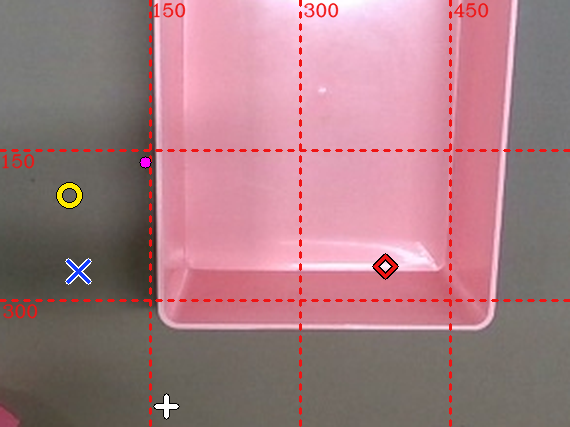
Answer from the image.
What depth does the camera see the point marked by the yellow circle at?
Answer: Roughly 24.4 inches
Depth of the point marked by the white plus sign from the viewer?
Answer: Roughly 26.4 inches
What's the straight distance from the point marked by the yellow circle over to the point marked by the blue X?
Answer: Roughly 2.6 inches
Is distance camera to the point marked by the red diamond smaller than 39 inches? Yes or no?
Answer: Yes
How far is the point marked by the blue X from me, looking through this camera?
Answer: Roughly 25.1 inches
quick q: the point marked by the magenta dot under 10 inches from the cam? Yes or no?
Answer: No
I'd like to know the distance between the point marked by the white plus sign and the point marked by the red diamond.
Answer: Roughly 9.0 inches
